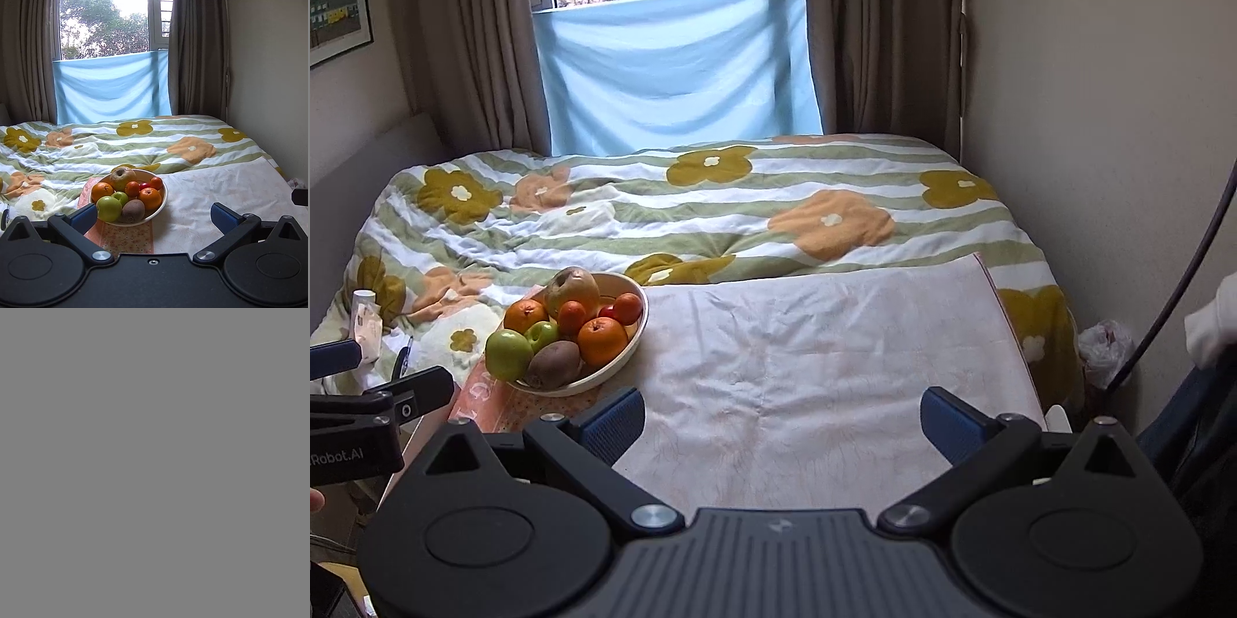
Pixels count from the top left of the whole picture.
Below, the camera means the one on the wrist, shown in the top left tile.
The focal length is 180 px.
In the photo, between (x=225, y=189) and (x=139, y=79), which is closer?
(x=225, y=189)

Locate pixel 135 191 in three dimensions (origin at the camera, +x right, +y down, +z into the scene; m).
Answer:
(-0.043, 0.087, 0.405)

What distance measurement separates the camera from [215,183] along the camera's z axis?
19.48 inches

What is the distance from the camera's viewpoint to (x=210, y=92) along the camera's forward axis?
1.56m

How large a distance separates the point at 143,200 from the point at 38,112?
152.1 centimetres

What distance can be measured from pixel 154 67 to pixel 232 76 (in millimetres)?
732

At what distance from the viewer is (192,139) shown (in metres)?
1.12

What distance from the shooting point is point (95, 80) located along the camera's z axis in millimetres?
1499

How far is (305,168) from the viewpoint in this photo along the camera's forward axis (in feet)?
2.49

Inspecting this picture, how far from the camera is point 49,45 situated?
1135 millimetres

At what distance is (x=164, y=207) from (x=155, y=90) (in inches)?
57.24

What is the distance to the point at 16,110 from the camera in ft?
4.12

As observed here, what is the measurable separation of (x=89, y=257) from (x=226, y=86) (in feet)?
5.60

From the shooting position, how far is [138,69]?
60.18 inches

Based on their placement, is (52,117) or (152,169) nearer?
(152,169)

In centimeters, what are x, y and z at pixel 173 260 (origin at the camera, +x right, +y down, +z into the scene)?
(0.7, 4.1, 5.9)

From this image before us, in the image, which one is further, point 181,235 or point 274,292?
point 181,235

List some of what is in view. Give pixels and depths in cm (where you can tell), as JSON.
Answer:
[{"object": "window", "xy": [105, 28]}, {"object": "bed", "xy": [133, 147], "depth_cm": 107.1}, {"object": "fruit bowl", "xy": [164, 201], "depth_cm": 39.7}, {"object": "small red fruit", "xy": [144, 186], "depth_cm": 45.4}]
